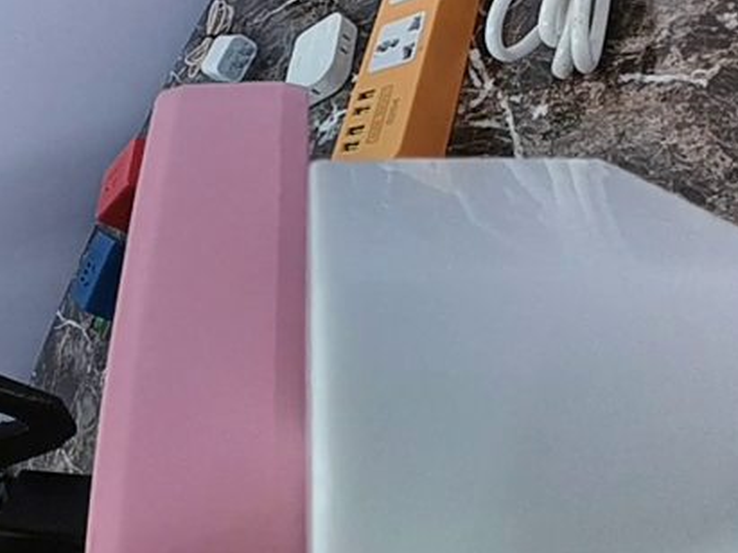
Prompt: camera to the pink strip @ (205,399) longer than camera to pixel (8,280)? Yes or no?
Response: no

Prompt: Can you tell me which is farther away, pixel (649,148) or pixel (291,370)?
Response: I think pixel (649,148).

Prompt: Pixel (543,79) is how far from the camera?
Response: I'd estimate 272 mm.

Prompt: What is the distance between pixel (144,54) and the pink strip @ (205,399), measured point to point?
Response: Estimated: 739 mm.

Prompt: If I'm looking through this camera, how far away is pixel (58,149)?
Response: About 667 mm from the camera.

